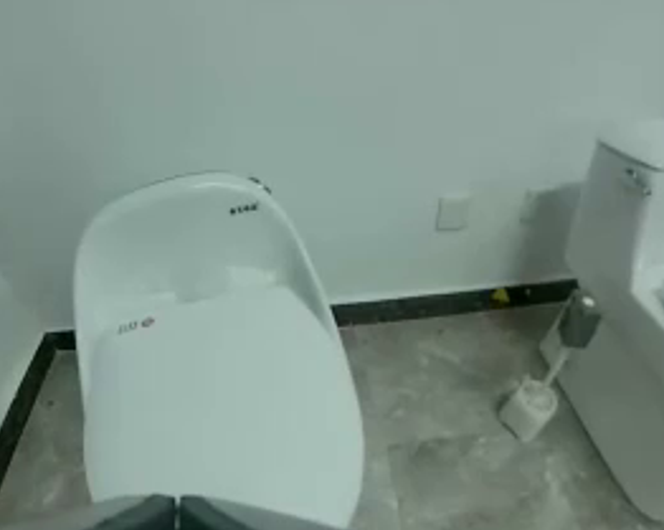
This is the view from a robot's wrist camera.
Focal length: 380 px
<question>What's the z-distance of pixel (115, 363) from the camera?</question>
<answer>497 mm.</answer>
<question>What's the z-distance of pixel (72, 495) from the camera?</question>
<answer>670 mm.</answer>
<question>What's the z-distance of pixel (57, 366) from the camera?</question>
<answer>993 mm.</answer>
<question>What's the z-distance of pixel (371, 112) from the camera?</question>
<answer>851 mm.</answer>
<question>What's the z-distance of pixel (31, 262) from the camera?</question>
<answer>844 mm.</answer>
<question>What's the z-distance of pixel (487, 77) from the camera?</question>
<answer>859 mm.</answer>
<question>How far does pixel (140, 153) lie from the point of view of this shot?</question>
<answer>775 mm.</answer>
